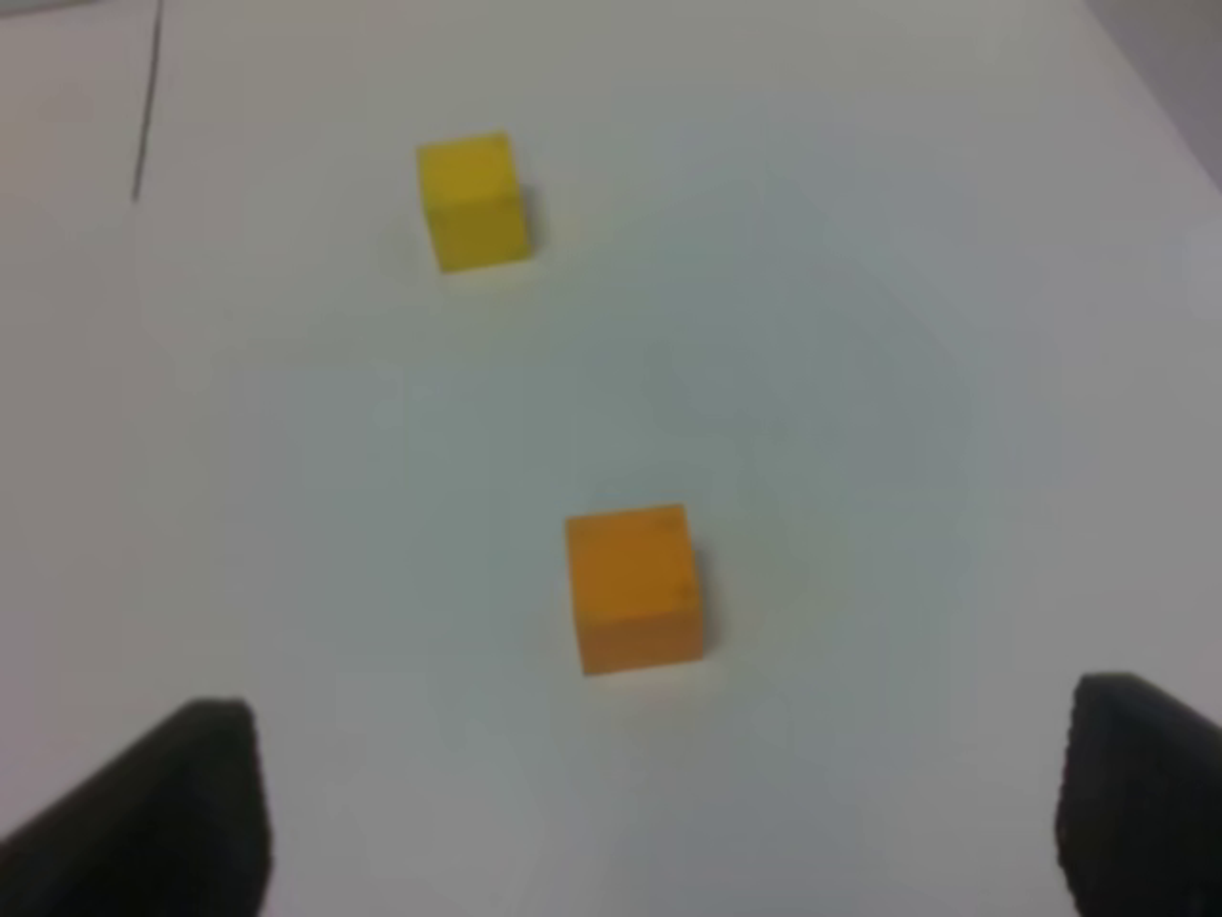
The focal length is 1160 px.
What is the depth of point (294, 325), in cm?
43.0
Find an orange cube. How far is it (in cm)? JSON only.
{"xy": [634, 587], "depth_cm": 32.3}
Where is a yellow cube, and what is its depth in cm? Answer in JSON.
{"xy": [472, 201], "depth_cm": 42.0}
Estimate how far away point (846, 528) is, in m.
0.368
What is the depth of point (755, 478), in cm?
38.1
